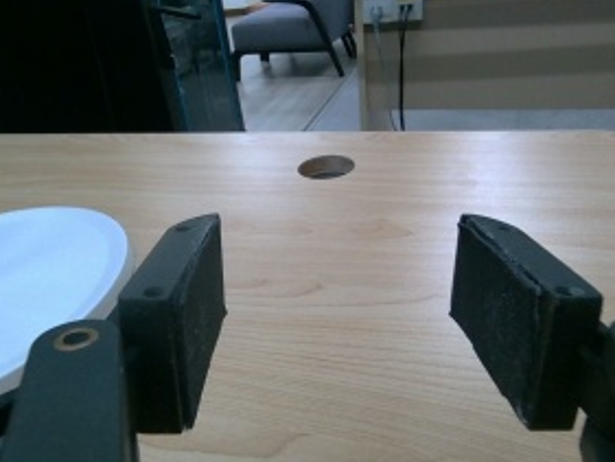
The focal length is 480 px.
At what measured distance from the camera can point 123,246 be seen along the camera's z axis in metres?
0.31

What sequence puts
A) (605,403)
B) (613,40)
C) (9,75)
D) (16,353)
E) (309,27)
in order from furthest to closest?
(309,27) → (9,75) → (613,40) → (16,353) → (605,403)

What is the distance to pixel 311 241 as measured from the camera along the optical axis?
31.6 cm

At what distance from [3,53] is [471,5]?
1.35m

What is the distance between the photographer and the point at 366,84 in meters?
1.53

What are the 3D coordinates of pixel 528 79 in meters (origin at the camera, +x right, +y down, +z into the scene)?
(0.654, -0.447, 1.398)

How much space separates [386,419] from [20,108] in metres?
1.61

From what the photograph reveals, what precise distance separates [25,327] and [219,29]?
195.2cm

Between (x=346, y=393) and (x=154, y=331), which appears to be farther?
(x=346, y=393)

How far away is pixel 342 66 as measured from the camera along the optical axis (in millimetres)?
3508

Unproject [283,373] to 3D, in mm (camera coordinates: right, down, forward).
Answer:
(-11, 67, 222)

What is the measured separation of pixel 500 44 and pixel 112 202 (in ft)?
4.31

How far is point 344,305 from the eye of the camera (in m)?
0.26

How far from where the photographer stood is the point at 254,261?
0.996 ft

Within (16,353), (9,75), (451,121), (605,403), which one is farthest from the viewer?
(451,121)

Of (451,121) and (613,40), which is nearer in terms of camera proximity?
(613,40)

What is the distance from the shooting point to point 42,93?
145.7cm

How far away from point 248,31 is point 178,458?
3342 mm

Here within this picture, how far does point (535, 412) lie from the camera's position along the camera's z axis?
7.7 centimetres

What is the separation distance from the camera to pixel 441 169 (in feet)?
1.27

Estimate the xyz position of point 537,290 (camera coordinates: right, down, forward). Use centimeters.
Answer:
(3.6, 0.9, 7.4)

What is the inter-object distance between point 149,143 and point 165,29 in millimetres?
1182
